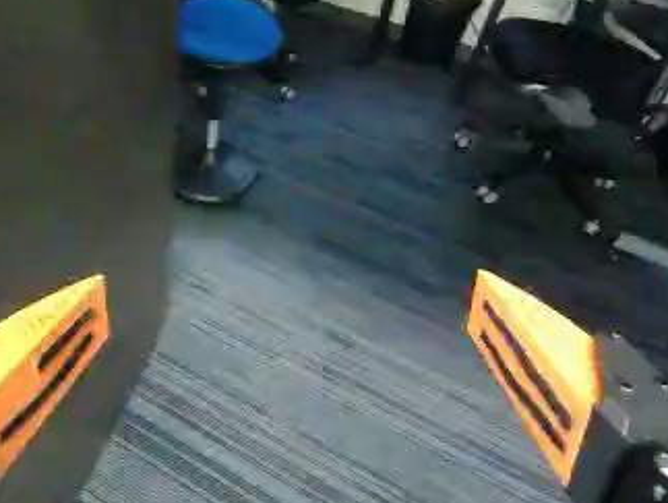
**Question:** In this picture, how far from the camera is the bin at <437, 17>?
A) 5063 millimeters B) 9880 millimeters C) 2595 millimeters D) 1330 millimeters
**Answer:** C

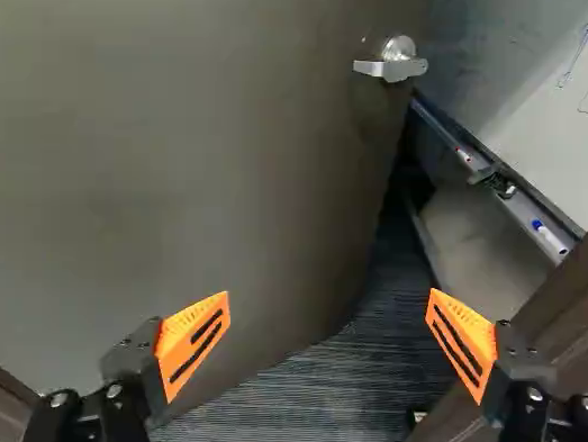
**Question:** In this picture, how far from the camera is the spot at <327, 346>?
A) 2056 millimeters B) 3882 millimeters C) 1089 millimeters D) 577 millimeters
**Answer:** C

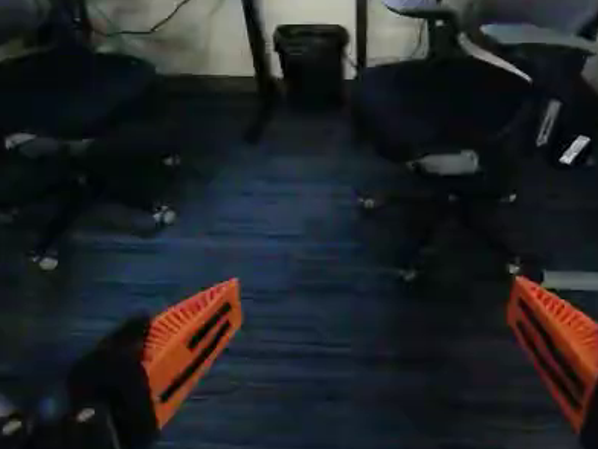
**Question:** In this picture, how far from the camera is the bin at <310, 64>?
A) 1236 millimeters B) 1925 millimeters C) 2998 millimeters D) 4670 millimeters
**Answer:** B

